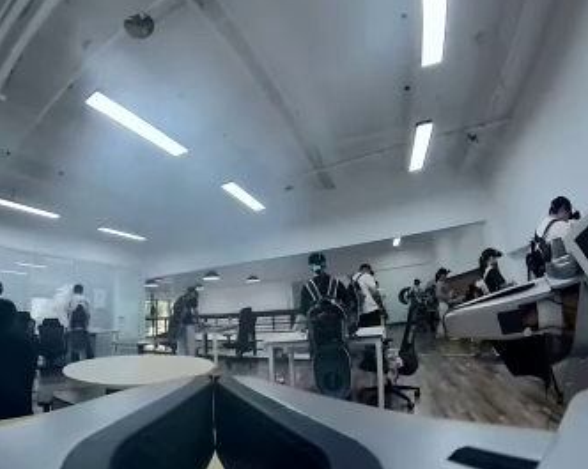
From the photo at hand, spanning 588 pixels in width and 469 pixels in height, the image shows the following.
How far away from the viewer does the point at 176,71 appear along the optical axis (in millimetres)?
2471

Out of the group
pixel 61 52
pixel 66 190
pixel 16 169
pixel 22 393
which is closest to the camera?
pixel 22 393

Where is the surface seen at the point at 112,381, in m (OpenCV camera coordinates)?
(-0.875, 0.762, 1.025)

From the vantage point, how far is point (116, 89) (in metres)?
2.414

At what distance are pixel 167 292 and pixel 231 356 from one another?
6.638ft

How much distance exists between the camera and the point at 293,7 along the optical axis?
78.02 inches

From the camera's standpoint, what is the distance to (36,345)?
0.721 metres

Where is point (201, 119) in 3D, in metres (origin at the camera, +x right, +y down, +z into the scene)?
(-1.195, -1.592, 3.313)

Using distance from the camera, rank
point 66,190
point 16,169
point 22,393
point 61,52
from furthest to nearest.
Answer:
point 66,190 > point 16,169 > point 61,52 > point 22,393

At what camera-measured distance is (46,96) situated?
2083mm

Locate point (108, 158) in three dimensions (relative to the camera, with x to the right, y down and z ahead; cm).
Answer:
(-296.5, -131.8, 360.1)

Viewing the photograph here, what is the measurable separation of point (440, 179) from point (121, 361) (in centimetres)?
571.6

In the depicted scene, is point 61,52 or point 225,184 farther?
point 225,184

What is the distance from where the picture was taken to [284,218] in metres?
5.644

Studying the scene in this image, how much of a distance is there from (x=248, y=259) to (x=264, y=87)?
12.109 feet

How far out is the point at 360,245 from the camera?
211.36 inches

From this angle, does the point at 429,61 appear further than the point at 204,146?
No

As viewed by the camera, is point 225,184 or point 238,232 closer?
point 225,184

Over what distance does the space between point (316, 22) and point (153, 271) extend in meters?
5.791

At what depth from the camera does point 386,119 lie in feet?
12.342

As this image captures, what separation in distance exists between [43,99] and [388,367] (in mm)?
4873

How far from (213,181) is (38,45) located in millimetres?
3698

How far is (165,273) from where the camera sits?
5.670 metres
